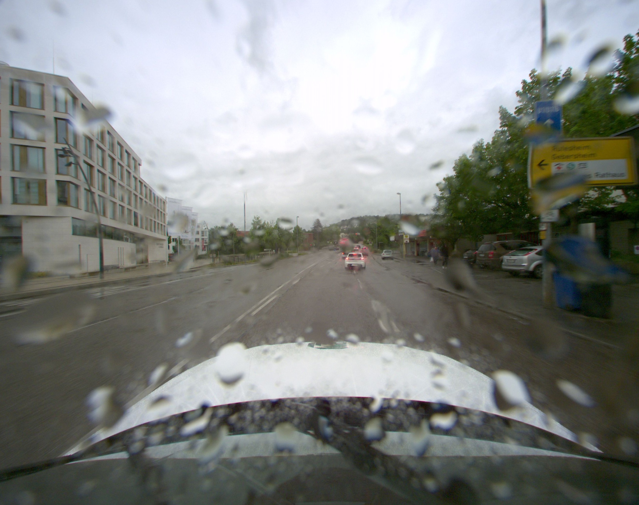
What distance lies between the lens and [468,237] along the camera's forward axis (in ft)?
79.3

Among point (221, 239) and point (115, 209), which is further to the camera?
point (221, 239)

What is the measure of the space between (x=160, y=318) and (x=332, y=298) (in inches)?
184

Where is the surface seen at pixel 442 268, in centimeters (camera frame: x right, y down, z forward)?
(852, 127, 1722)

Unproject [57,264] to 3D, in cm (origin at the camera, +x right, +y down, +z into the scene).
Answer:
(-2811, 141, 2518)

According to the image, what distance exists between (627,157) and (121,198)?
52.7 m

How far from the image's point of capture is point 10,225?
79.9 feet

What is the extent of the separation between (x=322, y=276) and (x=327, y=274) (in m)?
1.54

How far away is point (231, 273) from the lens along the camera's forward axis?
17.1 metres

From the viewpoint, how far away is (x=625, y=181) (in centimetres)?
575

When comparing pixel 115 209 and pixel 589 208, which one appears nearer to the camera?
pixel 589 208

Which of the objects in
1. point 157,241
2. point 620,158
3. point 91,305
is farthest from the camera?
point 157,241

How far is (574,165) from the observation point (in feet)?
19.4

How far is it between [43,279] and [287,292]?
1267 inches

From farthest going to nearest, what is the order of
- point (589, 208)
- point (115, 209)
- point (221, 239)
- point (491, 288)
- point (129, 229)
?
point (221, 239) → point (129, 229) → point (115, 209) → point (589, 208) → point (491, 288)

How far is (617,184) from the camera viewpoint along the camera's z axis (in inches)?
228

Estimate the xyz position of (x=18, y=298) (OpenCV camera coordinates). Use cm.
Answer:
(-1133, 172, 886)

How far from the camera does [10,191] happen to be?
2372 centimetres

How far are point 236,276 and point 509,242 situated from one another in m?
14.0

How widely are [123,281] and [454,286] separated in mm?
17186

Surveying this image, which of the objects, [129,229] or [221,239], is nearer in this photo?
[129,229]

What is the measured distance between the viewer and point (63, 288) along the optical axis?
1049 cm

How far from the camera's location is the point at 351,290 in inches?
365
